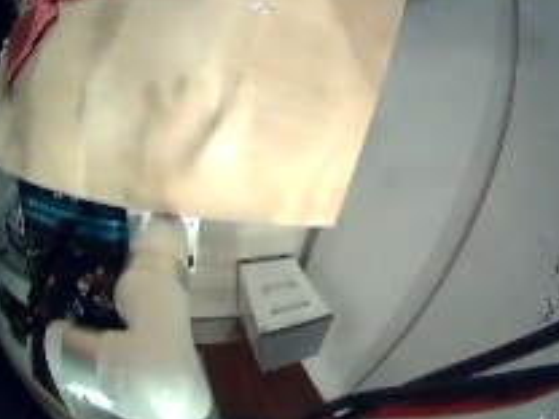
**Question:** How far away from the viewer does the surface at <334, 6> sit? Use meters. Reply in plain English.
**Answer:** Along the camera's viewing axis, the surface at <334, 6> is 0.228 m out.

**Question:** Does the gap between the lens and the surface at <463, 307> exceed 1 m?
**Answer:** no

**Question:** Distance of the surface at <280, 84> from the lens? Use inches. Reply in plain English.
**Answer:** The surface at <280, 84> has a depth from the camera of 11.0 in.

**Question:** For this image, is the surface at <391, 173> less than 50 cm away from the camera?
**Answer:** no

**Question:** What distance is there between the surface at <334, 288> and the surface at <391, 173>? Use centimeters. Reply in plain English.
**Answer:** The straight-line distance between the surface at <334, 288> and the surface at <391, 173> is 73.7 cm.

